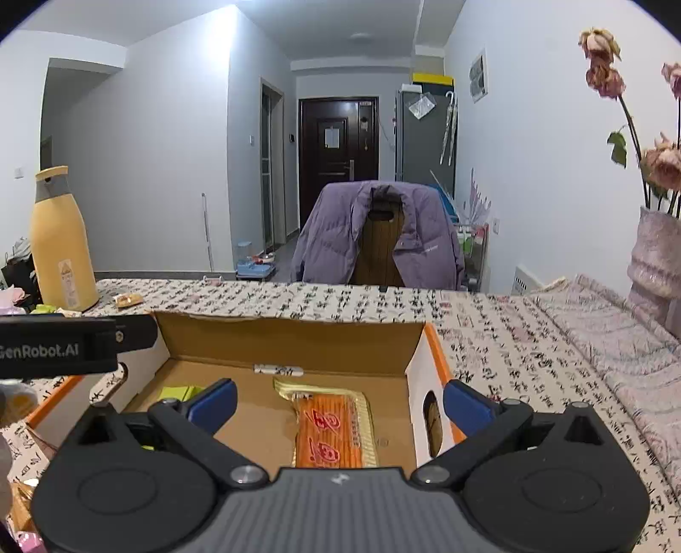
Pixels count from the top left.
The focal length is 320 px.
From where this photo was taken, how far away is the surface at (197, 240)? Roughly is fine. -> 268 cm from the camera.
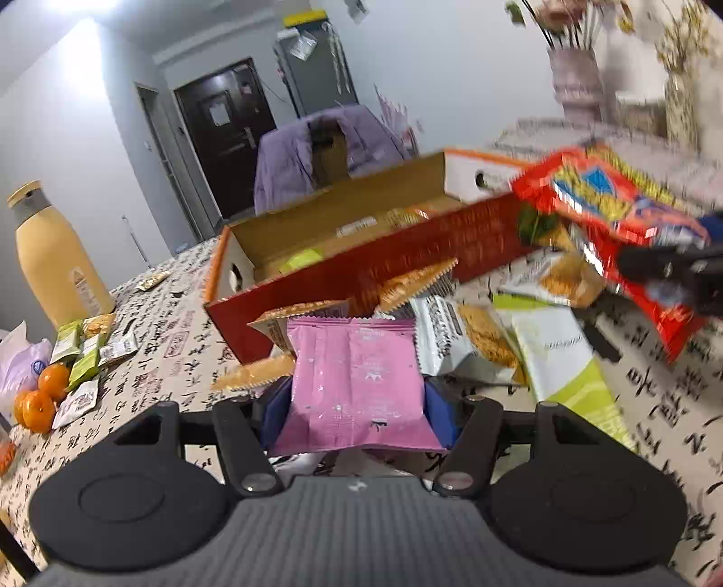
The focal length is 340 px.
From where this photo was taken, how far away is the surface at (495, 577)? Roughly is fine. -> 3 cm from the camera.
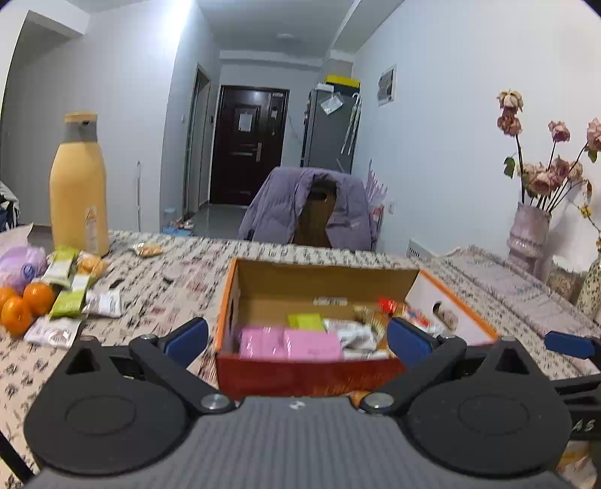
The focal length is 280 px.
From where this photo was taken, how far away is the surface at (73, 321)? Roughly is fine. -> 28 cm from the camera.
